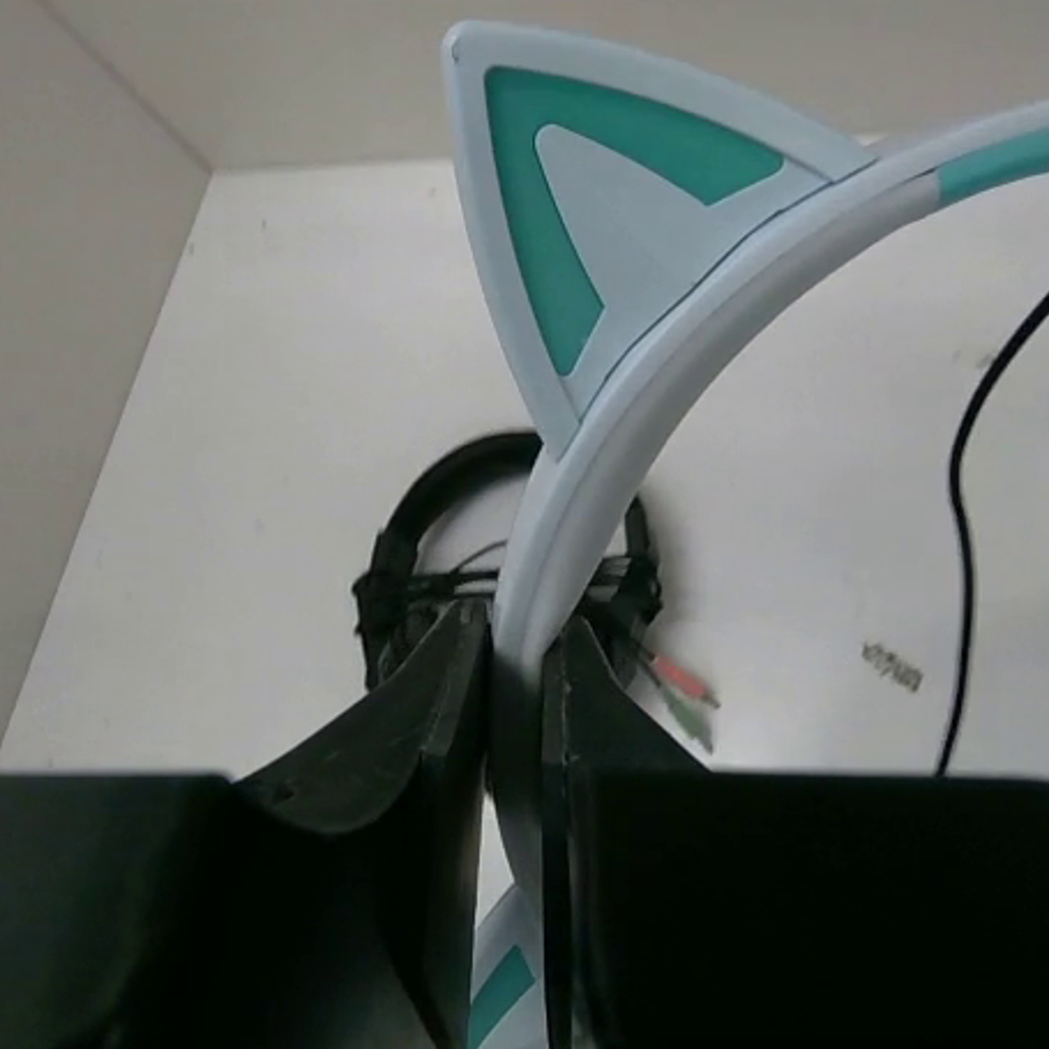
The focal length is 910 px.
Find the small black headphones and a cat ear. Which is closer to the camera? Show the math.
Small black headphones: at (400, 600), depth ≈ 47.3 cm
Cat ear: at (619, 167), depth ≈ 10.6 cm
Compare the depths: 10.6 < 47.3
Closer: cat ear
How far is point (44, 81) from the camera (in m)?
0.59
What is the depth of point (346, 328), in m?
0.61
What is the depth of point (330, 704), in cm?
52.4
